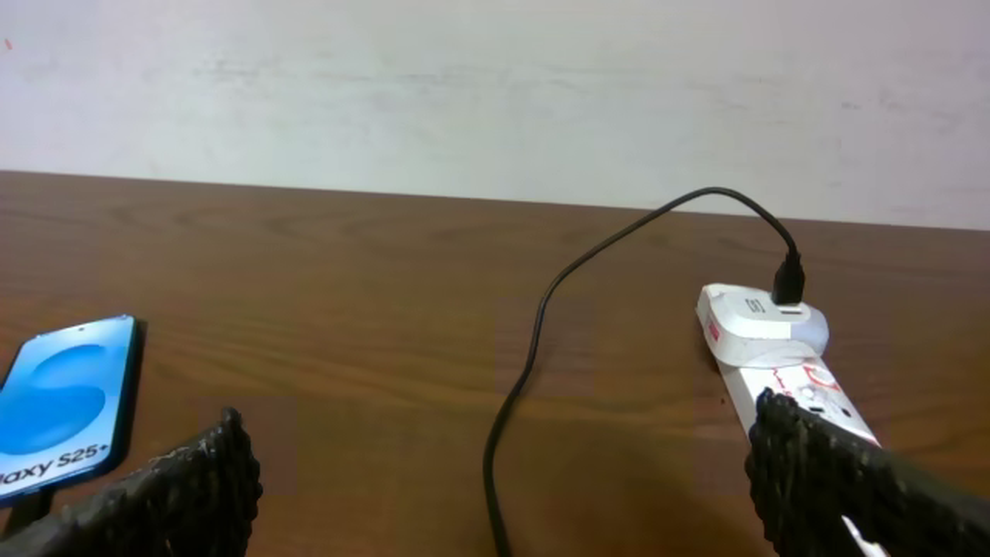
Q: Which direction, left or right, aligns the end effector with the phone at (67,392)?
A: Left
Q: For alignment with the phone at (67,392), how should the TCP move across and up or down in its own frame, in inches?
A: Left: 10.9 inches, down: 5.2 inches
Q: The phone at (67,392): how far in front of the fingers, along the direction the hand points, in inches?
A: About 7.4 inches
